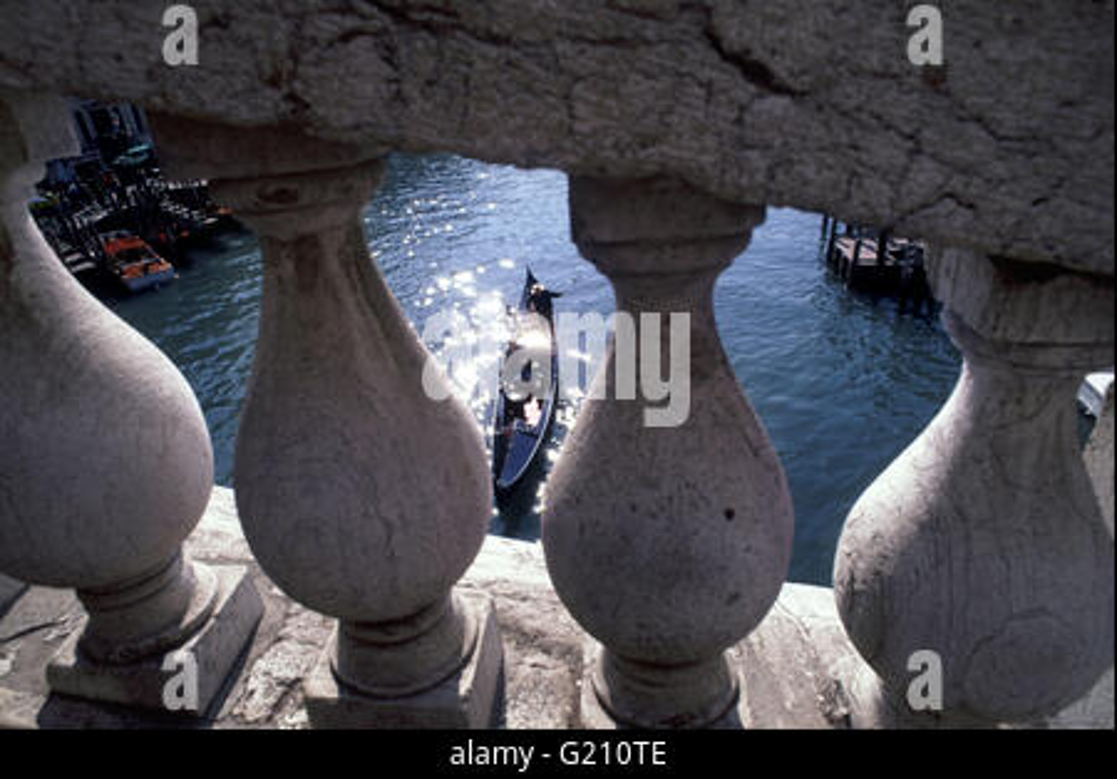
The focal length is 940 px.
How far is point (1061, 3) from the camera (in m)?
0.686
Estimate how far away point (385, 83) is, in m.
0.779
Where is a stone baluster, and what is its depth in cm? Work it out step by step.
Position in the image: (351, 442)
Edges: (266, 130), (430, 725)
Size in the image = √((430 - 266)² + (725 - 130)²) = 617 px
Actual size ≈ 65.0 cm
Depth = focal length · actual size / size in the image = 940 · 65.0 / 617 = 99.0 cm
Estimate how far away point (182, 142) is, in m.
0.854
